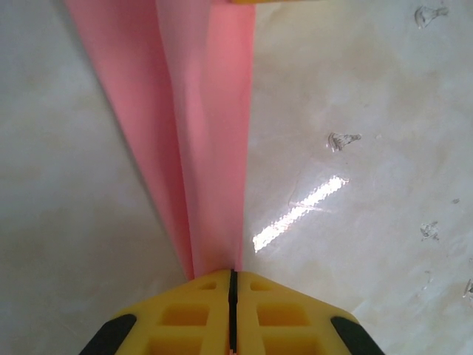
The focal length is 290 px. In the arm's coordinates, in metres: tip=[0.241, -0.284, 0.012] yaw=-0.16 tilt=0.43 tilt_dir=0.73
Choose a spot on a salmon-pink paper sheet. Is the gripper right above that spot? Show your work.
Salmon-pink paper sheet: pixel (171, 59)
Going straight down, the gripper lands at: (232, 283)
Error right in the picture ≈ -0.018 m
Error up in the picture ≈ 0.069 m
Picture right, in the arm's axes = (cos(yaw), sin(yaw)) = (cos(-0.16), sin(-0.16)) = (0.987, -0.159)
Picture up, in the arm's axes = (-sin(yaw), cos(yaw)) = (0.159, 0.987)
Move = error right × picture right + error up × picture up = -0.018 × (0.987, -0.159) + 0.069 × (0.159, 0.987) = (-0.007, 0.071) m
New position = tip + move = (0.241, -0.284) + (-0.007, 0.071) = (0.234, -0.213) m
Distance to move = √((-0.007)² + 0.071²) = 0.071 m
Lined up (within 0.02 m)? 0.071 ≥ 0.02, so no
